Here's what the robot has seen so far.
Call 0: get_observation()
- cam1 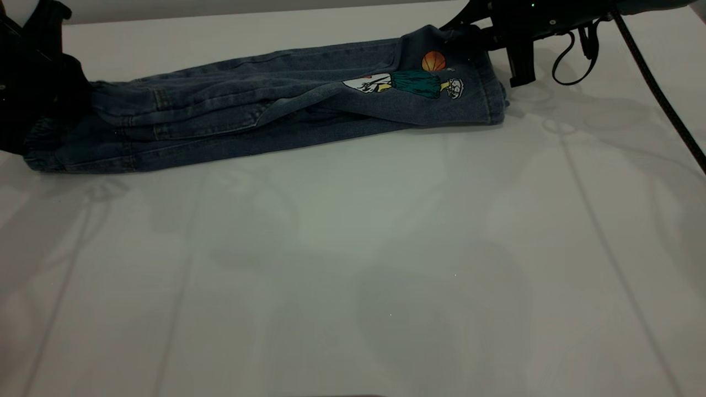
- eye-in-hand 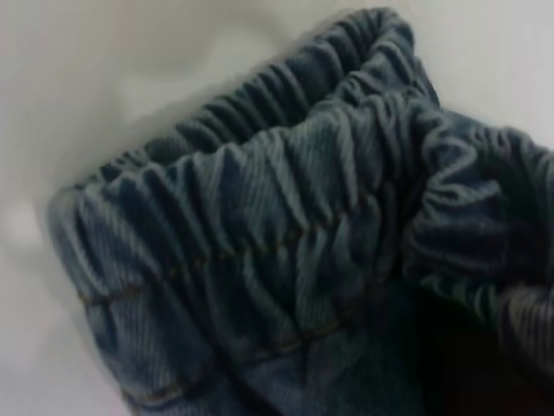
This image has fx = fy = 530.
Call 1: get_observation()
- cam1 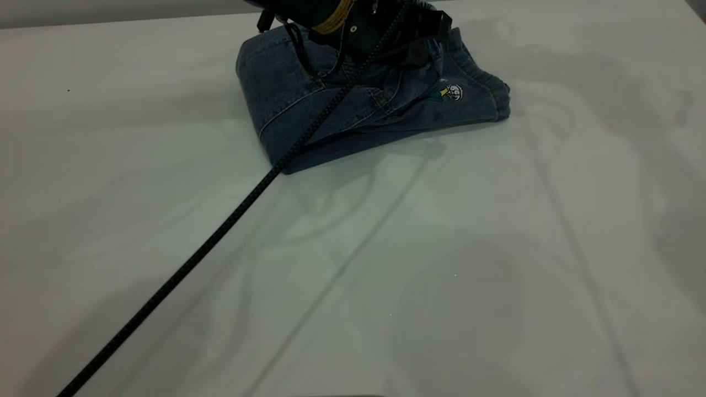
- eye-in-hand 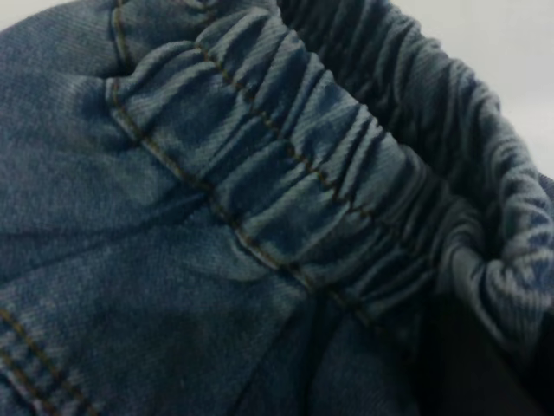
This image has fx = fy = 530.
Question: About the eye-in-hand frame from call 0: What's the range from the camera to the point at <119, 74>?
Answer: approx. 11.9cm

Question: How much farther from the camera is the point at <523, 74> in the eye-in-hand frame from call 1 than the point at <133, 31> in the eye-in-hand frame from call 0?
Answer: 12.6cm

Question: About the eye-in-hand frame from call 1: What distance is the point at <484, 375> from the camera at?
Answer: approx. 9.1cm

